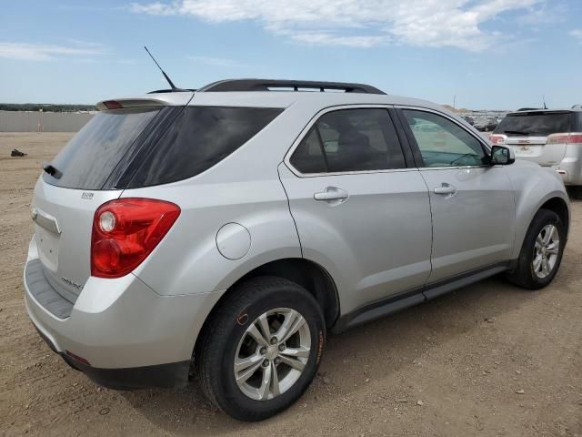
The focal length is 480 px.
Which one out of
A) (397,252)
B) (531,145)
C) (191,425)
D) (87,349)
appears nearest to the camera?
(87,349)

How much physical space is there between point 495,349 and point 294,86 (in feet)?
7.45

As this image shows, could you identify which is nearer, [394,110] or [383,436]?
[383,436]

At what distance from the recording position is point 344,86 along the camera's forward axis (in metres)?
3.26

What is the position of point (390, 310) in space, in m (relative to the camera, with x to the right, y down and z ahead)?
(0.65, 0.60, 3.15)

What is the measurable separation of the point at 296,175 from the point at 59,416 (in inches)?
72.7

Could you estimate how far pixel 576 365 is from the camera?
3164mm

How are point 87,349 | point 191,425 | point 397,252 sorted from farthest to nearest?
point 397,252 > point 191,425 > point 87,349

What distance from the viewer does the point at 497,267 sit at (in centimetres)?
401

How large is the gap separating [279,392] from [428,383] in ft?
3.20

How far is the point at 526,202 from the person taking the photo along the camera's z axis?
160 inches

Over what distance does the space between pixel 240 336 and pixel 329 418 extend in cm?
73

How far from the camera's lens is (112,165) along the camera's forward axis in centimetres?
232

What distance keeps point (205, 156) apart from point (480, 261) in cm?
243

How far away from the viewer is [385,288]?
10.1 feet

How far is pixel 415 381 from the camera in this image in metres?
2.99

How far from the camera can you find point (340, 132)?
9.62 feet

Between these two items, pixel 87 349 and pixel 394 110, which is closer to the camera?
pixel 87 349

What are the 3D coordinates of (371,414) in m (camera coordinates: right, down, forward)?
(0.45, 1.08, 2.68)

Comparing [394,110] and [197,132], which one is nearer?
[197,132]

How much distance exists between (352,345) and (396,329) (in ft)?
1.46

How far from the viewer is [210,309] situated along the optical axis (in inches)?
89.7

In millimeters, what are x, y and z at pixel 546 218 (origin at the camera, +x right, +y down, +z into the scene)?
(2289, -4, 4332)
